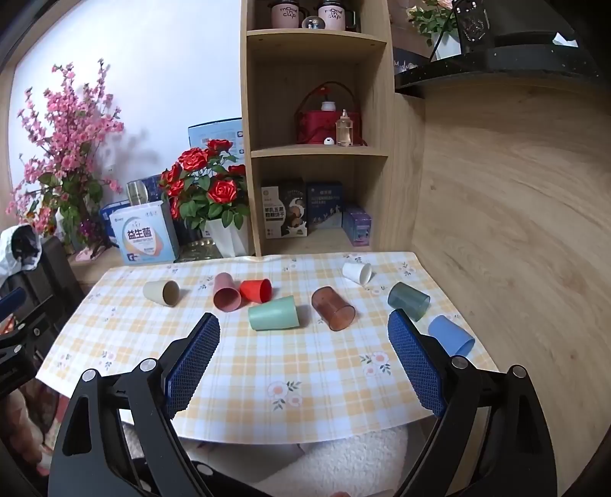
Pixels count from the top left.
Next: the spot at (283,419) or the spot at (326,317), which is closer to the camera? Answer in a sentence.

Checking the spot at (283,419) against the spot at (326,317), the one with less depth is the spot at (283,419).

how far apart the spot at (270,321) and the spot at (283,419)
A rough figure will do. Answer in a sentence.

The Euclidean distance from the spot at (270,321) to the spot at (283,419) measures 0.21 m.

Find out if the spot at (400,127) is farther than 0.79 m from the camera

no

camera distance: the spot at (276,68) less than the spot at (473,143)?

no

